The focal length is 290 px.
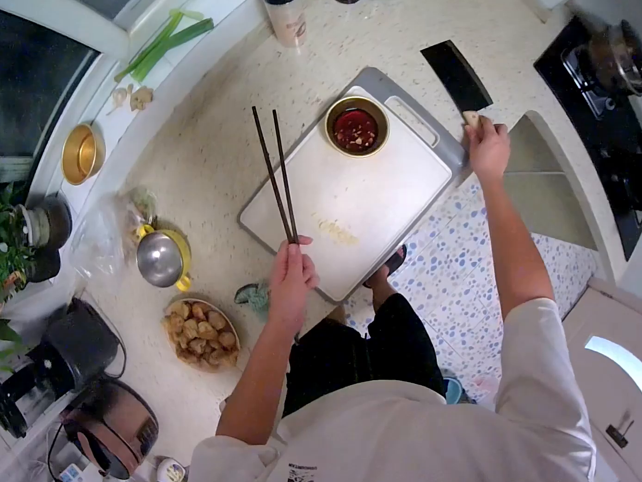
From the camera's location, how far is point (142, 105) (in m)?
0.396

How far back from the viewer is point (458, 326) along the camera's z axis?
1.432 m

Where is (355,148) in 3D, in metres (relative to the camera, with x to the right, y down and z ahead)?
(0.066, -0.177, 0.527)

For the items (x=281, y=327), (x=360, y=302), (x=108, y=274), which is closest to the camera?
(x=281, y=327)

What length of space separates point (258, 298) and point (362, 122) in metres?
0.406

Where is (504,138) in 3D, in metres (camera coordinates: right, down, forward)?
(0.356, -0.197, 0.445)

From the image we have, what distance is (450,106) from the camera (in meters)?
0.516

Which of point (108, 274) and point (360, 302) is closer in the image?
point (108, 274)

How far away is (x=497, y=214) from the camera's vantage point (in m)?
0.420

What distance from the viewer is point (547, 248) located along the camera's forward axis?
126.9cm

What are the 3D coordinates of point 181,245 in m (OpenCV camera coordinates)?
(-0.291, 0.010, 0.546)

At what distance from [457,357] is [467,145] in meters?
1.400

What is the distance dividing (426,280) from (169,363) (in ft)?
4.007

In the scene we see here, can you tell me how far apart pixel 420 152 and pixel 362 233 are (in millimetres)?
206

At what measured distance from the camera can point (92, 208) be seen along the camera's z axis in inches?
18.76

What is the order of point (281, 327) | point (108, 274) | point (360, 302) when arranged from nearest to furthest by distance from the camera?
point (281, 327)
point (108, 274)
point (360, 302)

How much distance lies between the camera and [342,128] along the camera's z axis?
1.712ft

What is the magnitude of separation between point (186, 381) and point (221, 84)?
2.501 ft

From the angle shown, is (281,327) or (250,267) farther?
(250,267)

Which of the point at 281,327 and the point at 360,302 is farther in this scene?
the point at 360,302

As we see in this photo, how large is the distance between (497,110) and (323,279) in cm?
55.9

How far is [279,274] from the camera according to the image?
17.00 inches

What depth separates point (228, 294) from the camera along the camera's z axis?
609 millimetres
